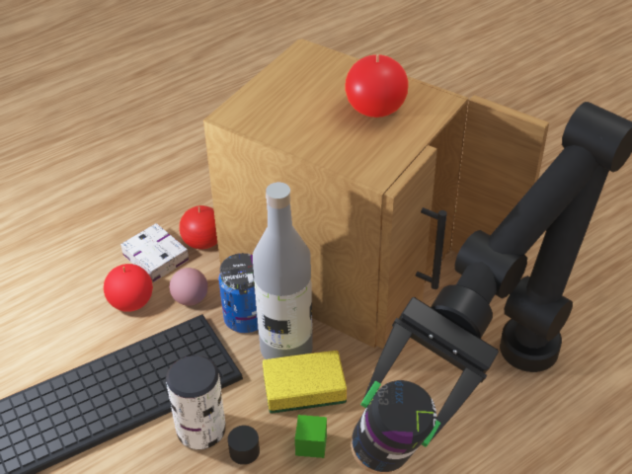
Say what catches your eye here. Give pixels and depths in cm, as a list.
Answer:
- block (311, 436): 125.6 cm
- sponge (304, 381): 132.4 cm

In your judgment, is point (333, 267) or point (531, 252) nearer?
point (333, 267)

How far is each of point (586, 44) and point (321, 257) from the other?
90.3cm

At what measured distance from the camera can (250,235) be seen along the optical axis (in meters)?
1.409

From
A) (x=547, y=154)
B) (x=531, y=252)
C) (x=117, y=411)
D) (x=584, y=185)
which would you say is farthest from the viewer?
(x=547, y=154)

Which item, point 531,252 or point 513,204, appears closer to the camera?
point 513,204

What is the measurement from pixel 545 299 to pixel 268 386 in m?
0.388

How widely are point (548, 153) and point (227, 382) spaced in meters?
0.727

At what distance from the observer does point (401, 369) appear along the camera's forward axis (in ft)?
4.521

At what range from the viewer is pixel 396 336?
1.176 metres

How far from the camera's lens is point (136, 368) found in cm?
136.4

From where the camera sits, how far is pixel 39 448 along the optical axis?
1273 millimetres

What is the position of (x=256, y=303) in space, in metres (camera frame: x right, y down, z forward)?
(-0.085, 0.094, 1.387)

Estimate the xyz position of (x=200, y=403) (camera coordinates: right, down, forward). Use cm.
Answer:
(-14.3, 20.7, 121.6)

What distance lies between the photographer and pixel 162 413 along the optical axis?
1.321m

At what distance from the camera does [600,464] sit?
4.149 ft

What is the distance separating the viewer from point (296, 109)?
1.325m

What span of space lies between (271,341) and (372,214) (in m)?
0.249
